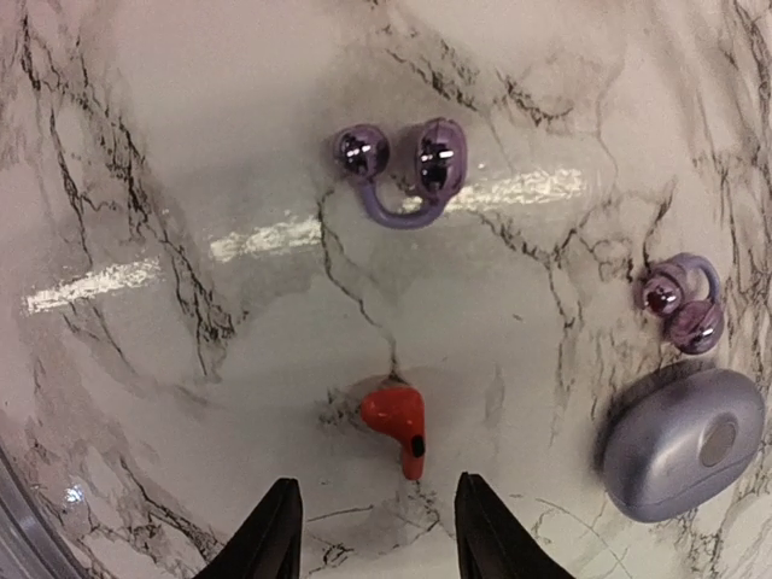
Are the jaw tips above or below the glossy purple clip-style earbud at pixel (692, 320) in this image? below
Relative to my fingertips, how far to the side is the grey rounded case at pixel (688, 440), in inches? 3.4 to the right
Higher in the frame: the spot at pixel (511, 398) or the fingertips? the spot at pixel (511, 398)
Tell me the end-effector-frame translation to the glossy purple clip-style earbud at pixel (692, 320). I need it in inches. 3.6 to the right / 1.4 up / 0.8 forward
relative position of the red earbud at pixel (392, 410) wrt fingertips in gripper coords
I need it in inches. 0.1 to the right / 0.5 up / 0.8 forward
